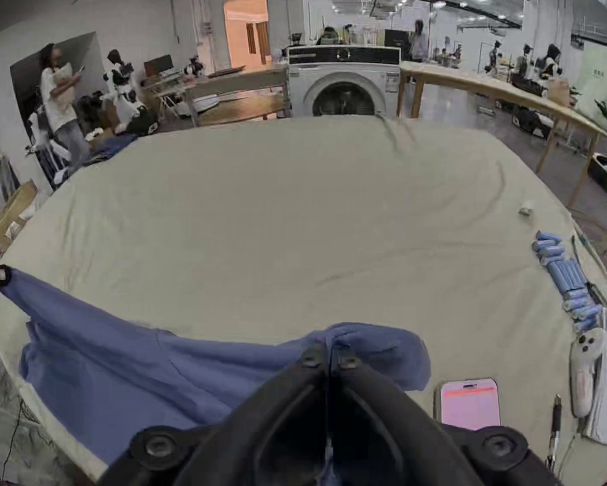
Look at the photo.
point (x=300, y=96) depth value (centimeters) ... 116.8
point (x=416, y=147) camera distance (centimeters) ... 59.6
greater camera distance (point (x=416, y=76), point (x=253, y=317)) ... point (x=416, y=76)
depth reading for point (x=401, y=78) (centimeters) ... 99.4
camera depth of point (x=252, y=134) (centimeters) ... 77.5
point (x=119, y=304) camera range (centimeters) ... 32.3
3D distance between point (x=300, y=96) and point (x=119, y=304) (centimeters) ... 126.1
